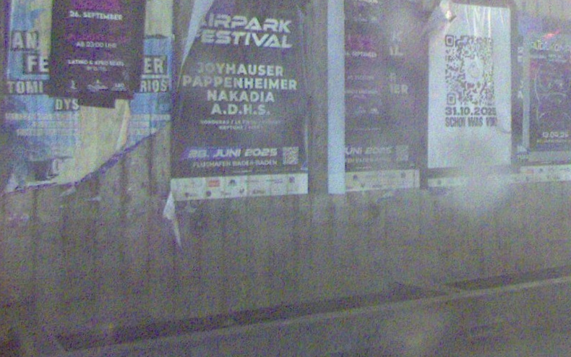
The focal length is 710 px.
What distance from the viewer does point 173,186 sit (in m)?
2.74

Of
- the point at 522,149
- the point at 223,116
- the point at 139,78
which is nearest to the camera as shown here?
the point at 139,78

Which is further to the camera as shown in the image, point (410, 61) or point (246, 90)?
point (410, 61)

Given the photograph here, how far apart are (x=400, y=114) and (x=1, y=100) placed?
170 centimetres

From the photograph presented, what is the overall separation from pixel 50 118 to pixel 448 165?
1.83 metres

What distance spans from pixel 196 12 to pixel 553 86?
6.75 feet

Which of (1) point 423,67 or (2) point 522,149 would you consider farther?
(2) point 522,149

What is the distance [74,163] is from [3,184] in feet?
0.76

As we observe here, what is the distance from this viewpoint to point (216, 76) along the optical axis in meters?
2.80

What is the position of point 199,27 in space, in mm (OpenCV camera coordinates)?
(-336, -570, 2770)

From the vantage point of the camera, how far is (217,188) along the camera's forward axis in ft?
9.33

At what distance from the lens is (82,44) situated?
2.53 m

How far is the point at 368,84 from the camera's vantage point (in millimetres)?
3158

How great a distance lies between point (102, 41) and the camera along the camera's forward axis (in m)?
2.57

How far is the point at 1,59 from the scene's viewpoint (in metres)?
2.44

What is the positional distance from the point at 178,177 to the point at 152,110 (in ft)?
0.86

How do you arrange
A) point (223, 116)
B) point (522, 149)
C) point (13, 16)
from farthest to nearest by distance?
point (522, 149) > point (223, 116) > point (13, 16)

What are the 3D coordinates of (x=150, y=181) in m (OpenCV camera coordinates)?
(-0.50, 0.00, 2.69)

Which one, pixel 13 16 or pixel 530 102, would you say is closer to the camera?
pixel 13 16

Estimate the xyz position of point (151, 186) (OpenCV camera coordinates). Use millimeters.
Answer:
(-495, 22, 2688)

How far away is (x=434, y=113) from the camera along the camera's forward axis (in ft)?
11.0

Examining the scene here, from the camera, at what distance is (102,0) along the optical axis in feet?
8.44

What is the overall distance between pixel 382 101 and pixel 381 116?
0.07 m
